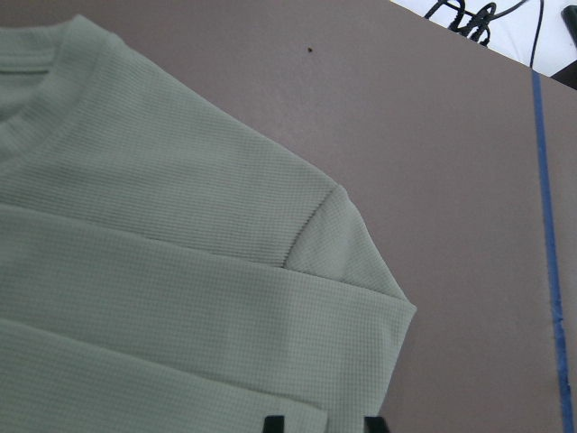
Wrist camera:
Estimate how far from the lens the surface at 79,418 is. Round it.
7 inches
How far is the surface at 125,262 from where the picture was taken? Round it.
8 inches
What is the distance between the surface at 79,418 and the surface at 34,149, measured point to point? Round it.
5 inches
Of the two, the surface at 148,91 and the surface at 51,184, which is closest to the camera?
the surface at 51,184
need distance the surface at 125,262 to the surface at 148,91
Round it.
4 inches
